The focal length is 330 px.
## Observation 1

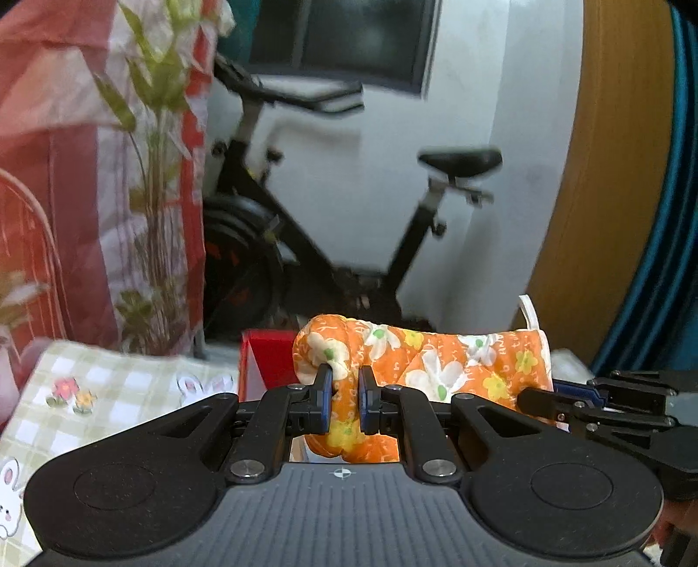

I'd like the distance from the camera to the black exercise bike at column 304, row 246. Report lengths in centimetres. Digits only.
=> 97.9
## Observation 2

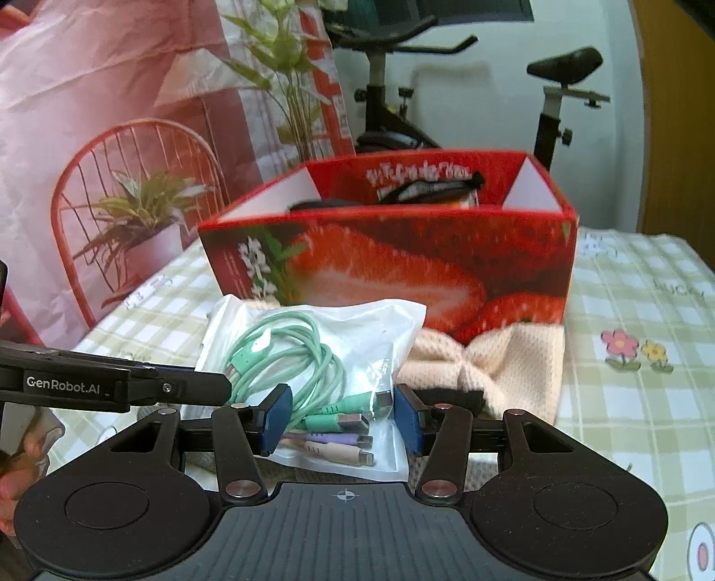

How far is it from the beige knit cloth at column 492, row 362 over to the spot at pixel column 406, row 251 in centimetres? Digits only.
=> 9.7
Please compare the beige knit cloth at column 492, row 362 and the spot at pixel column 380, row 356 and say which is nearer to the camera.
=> spot at pixel column 380, row 356
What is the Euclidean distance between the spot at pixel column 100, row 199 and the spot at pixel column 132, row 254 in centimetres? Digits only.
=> 13.5
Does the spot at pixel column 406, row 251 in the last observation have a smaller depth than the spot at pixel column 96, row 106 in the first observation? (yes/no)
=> yes
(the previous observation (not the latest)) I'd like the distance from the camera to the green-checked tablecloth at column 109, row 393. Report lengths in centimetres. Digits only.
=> 31.9
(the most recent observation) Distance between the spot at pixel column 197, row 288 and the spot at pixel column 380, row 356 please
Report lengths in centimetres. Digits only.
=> 39.5
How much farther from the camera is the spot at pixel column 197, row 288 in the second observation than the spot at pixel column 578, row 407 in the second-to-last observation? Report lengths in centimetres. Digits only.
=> 32.7
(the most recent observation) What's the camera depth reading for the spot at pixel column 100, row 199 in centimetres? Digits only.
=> 48.8
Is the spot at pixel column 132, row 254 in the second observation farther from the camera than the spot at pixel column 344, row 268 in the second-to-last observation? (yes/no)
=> no
